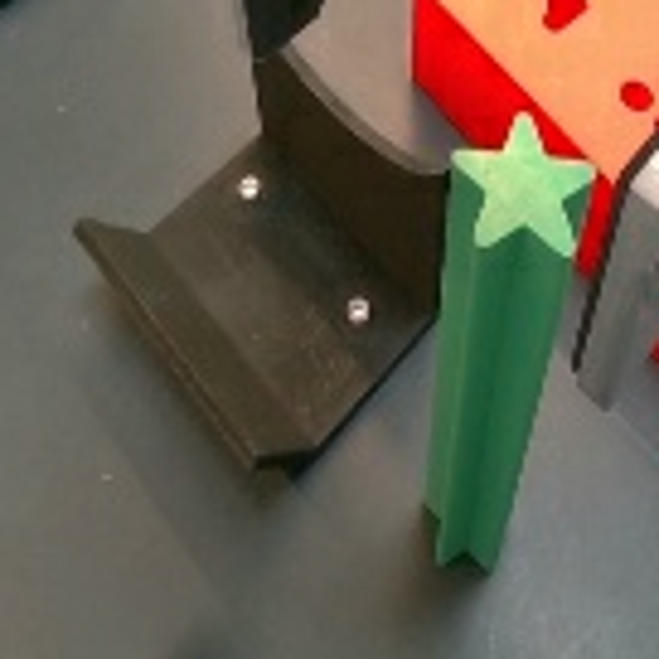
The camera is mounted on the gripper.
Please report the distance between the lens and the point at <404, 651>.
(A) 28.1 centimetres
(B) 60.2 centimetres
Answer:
A
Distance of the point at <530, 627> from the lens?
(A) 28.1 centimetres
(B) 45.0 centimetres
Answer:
A
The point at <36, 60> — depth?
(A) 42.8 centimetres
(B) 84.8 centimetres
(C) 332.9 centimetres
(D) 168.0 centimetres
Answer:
A
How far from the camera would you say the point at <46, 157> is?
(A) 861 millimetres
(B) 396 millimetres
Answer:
B
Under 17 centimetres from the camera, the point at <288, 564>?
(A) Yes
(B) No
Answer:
B
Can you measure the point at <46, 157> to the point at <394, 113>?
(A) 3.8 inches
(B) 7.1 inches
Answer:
B
